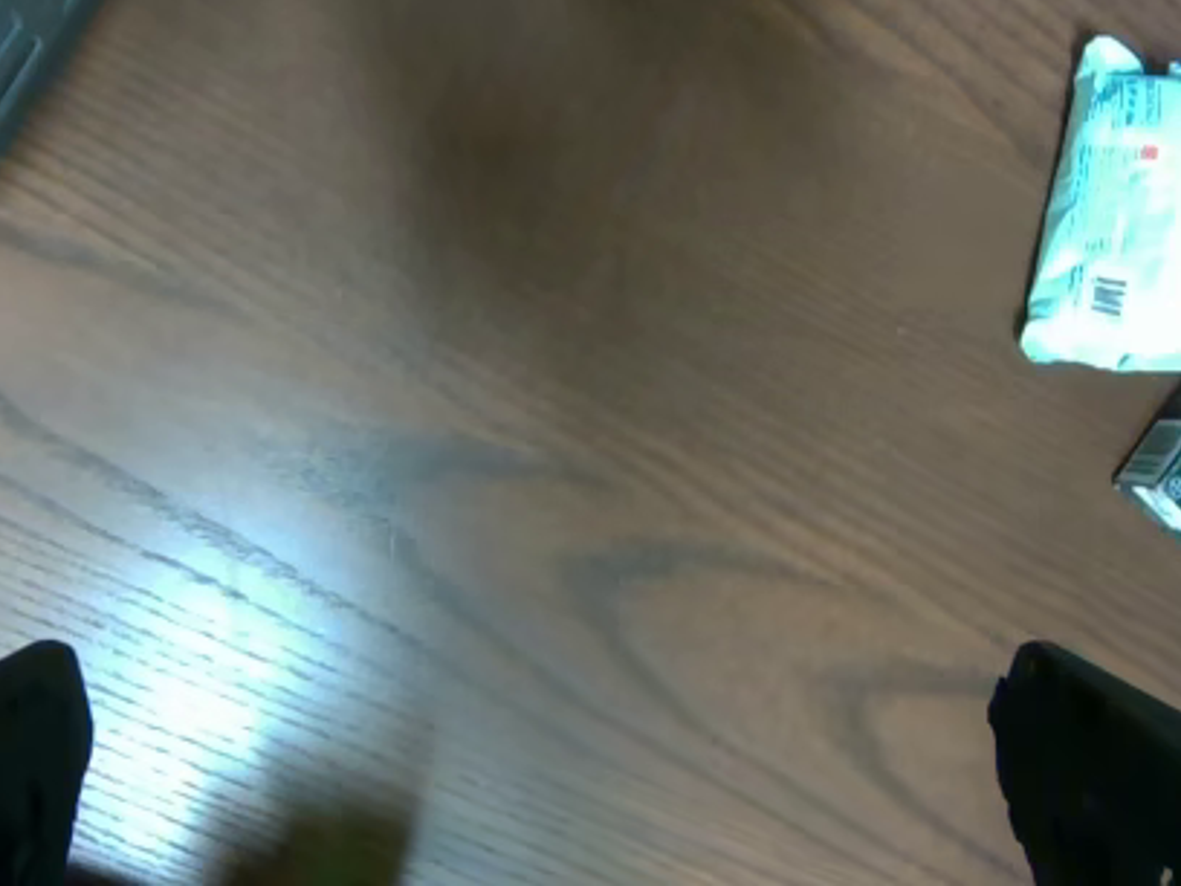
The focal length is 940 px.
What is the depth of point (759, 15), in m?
0.349
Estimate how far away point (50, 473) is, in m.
0.314
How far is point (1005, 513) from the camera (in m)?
0.367
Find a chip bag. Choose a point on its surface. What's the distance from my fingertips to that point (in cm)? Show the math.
Where the fingertips would meet: at (525, 700), depth ≈ 9.5 cm
Chip bag: at (1136, 311), depth ≈ 34.4 cm
Forward = object depth − fingertip depth = 34.4 − 9.5 = 24.9 cm
Right of the fingertips ≈ 22.3 cm
Down from the fingertips ≈ -5.4 cm
Straight-line distance = √(forward² + right² + down²) = √(24.9² + 22.3² + (-5.4)²) = 33.9 cm
